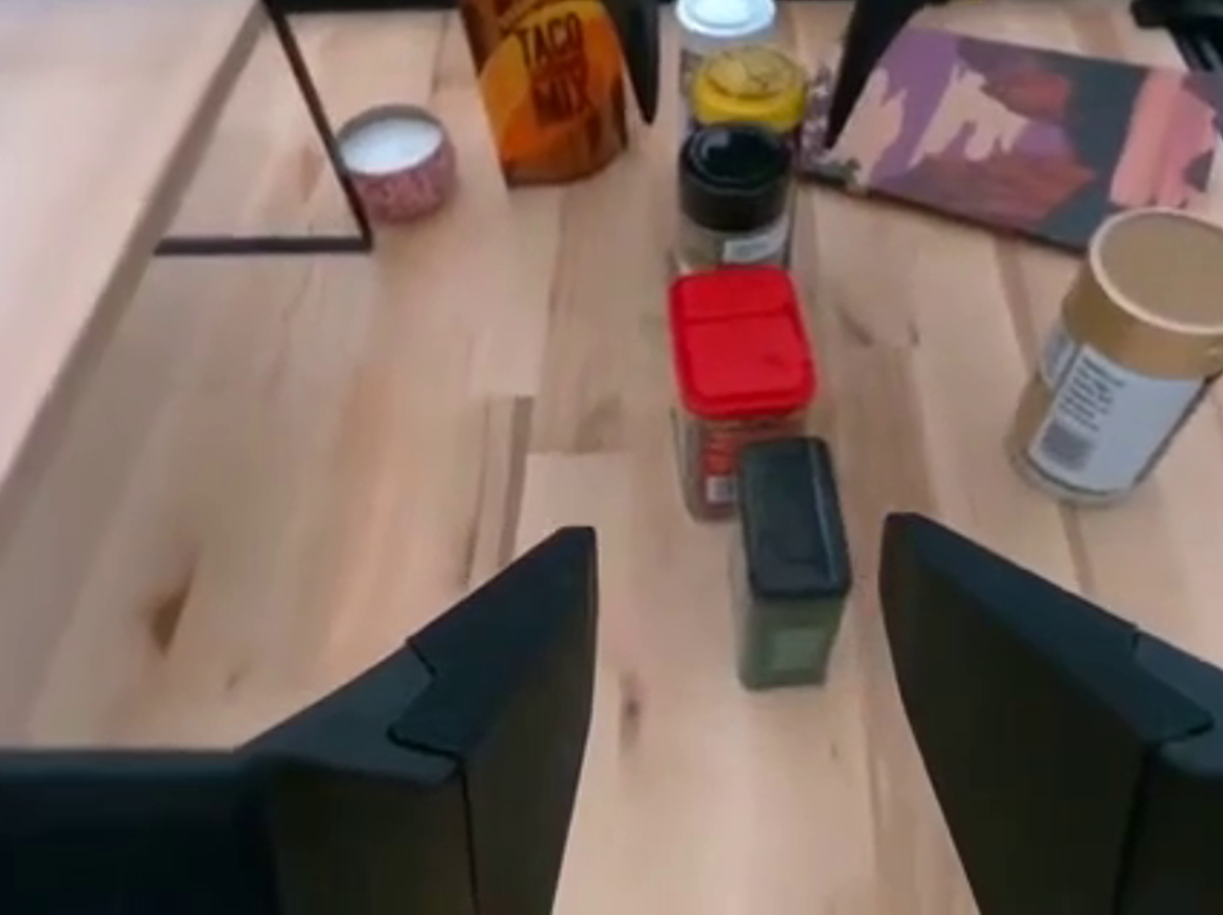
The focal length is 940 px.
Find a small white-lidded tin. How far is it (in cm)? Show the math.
Position in the image: (395, 159)
Edge pixels: (352, 180), (451, 141)
Size in the image = √((451 - 352)² + (180 - 141)²) = 106 px
True size ≈ 5.4 cm
Distance = focal length × true size / size in the image = 940 × 5.4 / 106 = 47.9 cm
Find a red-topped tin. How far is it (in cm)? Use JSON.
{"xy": [740, 384], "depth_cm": 32.3}
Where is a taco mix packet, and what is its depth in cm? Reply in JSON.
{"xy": [539, 67], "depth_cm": 46.1}
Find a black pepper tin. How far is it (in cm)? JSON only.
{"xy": [792, 556], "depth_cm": 28.4}
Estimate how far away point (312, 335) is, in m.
0.454
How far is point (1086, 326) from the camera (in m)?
0.318
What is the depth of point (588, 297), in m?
0.461
